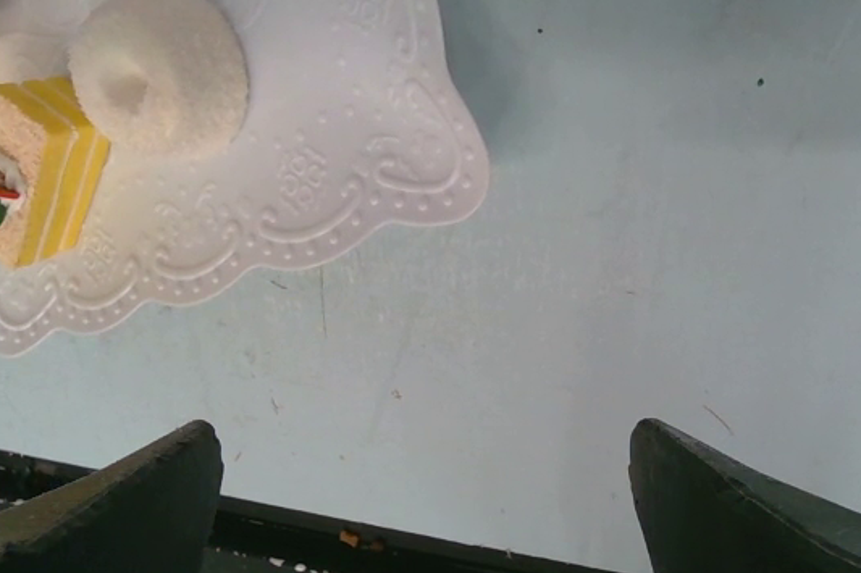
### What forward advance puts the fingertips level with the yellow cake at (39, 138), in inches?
5 in.

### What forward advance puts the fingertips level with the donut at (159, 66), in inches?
5 in.

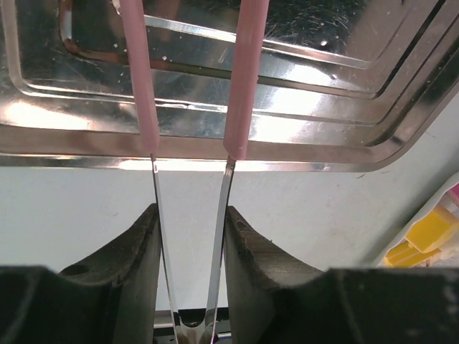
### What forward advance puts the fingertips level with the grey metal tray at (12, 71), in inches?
2 in.

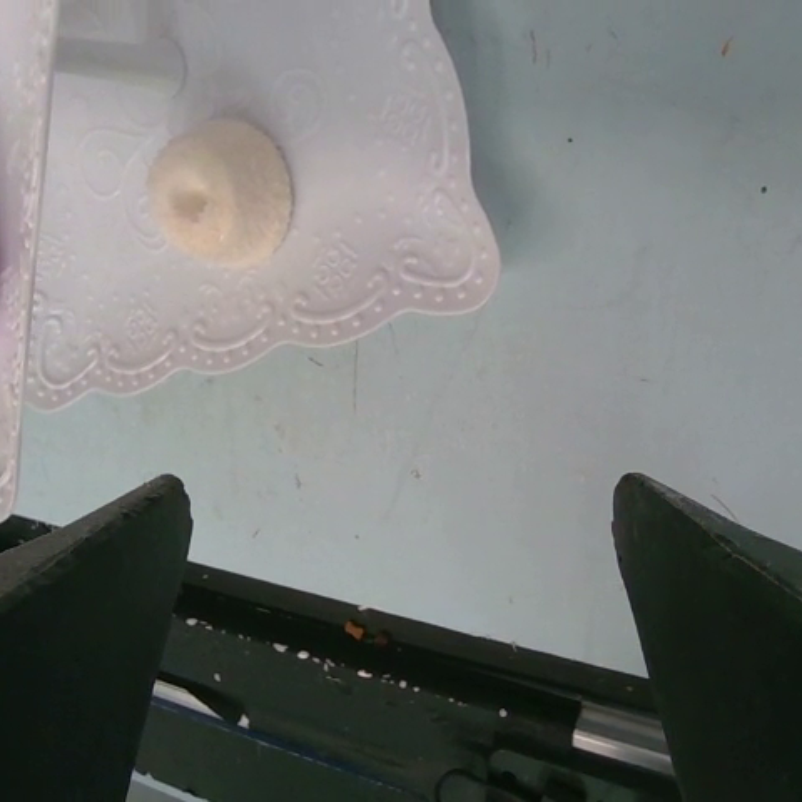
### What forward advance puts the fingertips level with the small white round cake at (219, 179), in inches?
6 in.

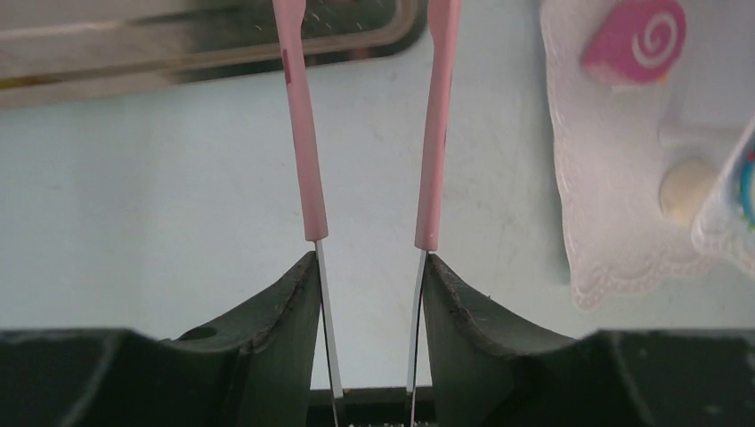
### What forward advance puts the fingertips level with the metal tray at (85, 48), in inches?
6 in.

